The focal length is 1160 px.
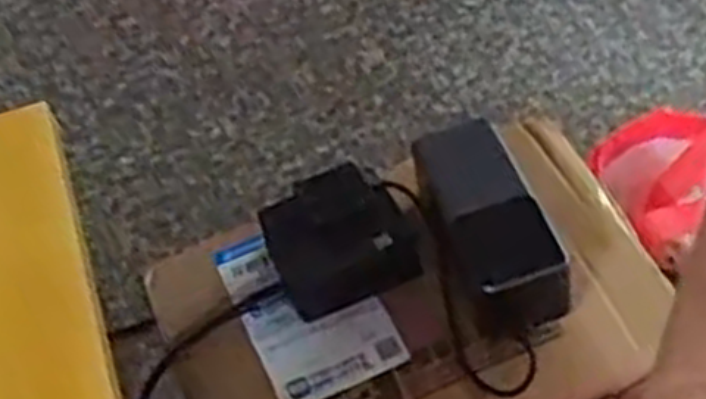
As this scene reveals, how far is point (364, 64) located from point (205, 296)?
0.53 metres

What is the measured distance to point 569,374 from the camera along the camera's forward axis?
630 mm

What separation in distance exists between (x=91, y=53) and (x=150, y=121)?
0.411 ft

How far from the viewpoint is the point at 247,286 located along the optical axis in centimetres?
71.2

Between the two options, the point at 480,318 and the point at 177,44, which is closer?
the point at 480,318

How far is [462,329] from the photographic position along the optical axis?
63.7cm

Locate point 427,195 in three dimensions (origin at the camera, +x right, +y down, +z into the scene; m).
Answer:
(0.045, -0.003, 0.699)

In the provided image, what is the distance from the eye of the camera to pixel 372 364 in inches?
25.79

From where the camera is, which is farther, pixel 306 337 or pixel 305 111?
pixel 305 111

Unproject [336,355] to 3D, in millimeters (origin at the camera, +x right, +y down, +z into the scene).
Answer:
(-9, 89, 661)

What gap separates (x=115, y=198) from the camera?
112.9cm

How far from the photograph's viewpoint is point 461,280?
2.070 ft

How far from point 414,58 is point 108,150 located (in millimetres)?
316

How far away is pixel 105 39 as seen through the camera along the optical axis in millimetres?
1274

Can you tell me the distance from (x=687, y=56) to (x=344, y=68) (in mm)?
347

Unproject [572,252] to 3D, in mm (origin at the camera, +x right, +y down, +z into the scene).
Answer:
(122, 30, 635)

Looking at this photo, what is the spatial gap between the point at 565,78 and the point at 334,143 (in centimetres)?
23.9

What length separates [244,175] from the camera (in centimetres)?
113.0

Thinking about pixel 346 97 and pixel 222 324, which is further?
pixel 346 97

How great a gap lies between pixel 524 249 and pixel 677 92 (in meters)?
0.55

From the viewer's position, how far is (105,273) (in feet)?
3.55
